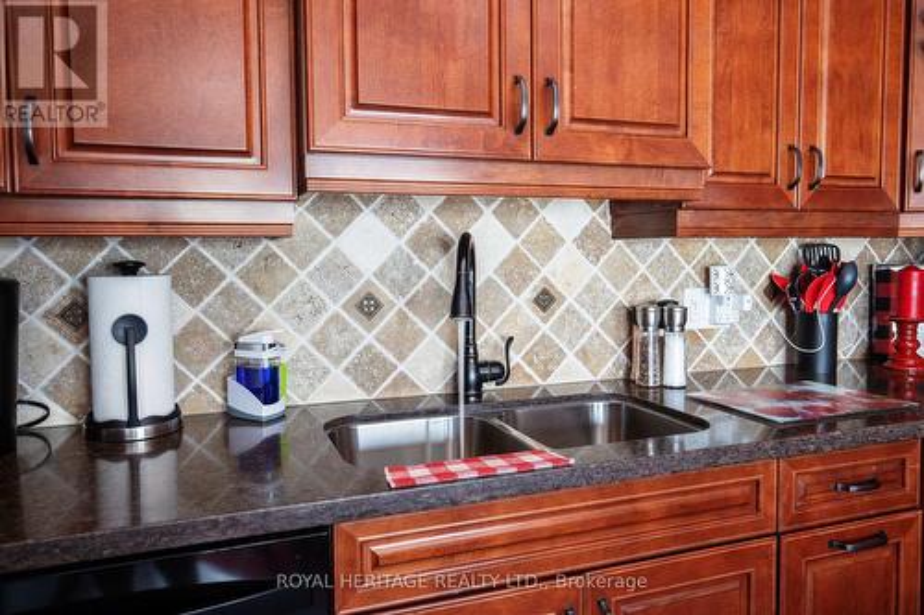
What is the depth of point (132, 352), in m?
1.312
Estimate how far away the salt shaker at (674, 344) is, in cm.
180.0
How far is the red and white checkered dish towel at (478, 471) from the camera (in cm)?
114.5
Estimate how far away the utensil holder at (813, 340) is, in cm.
203.9
